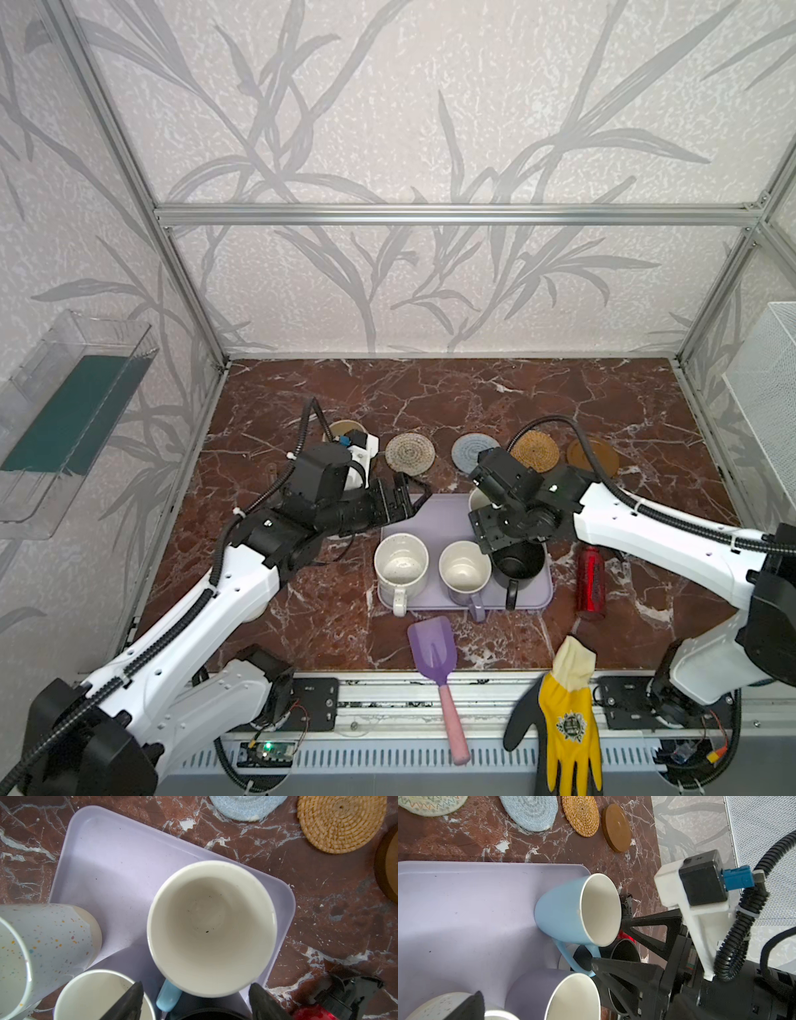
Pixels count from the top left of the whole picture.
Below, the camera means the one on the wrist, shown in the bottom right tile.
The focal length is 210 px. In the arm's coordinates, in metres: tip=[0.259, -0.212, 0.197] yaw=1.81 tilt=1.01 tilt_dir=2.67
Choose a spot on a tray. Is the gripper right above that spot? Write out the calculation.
Tray: at (442, 912)
Going straight down, the gripper lands at: (447, 971)
Gap right in the image ≈ -0.012 m
Gap up in the image ≈ 0.056 m
Image right, in the arm's axes = (cos(yaw), sin(yaw)) = (cos(1.81), sin(1.81)) = (-0.237, 0.972)
Image up, in the arm's axes = (-sin(yaw), cos(yaw)) = (-0.972, -0.237)
Move = gap right × image right + gap up × image up = -0.012 × (-0.237, 0.972) + 0.056 × (-0.972, -0.237) = (-0.052, -0.025) m
New position = tip + move = (0.259, -0.212) + (-0.052, -0.025) = (0.207, -0.237) m
Length of the move = √((-0.052)² + (-0.025)²) = 0.058 m
Lined up (within 0.02 m)? 0.058 ≥ 0.02, so no
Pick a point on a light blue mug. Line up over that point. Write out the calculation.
Light blue mug: at (563, 909)
Going straight down, the gripper lands at: (447, 971)
Gap right in the image ≈ 0.094 m
Gap up in the image ≈ 0.063 m
Image right, in the arm's axes = (cos(yaw), sin(yaw)) = (cos(1.81), sin(1.81)) = (-0.237, 0.972)
Image up, in the arm's axes = (-sin(yaw), cos(yaw)) = (-0.972, -0.237)
Move = gap right × image right + gap up × image up = 0.094 × (-0.237, 0.972) + 0.063 × (-0.972, -0.237) = (-0.084, 0.076) m
New position = tip + move = (0.259, -0.212) + (-0.084, 0.076) = (0.175, -0.136) m
Length of the move = √((-0.084)² + 0.076²) = 0.113 m
Lined up to begin with (within 0.02 m)? 0.113 ≥ 0.02, so no
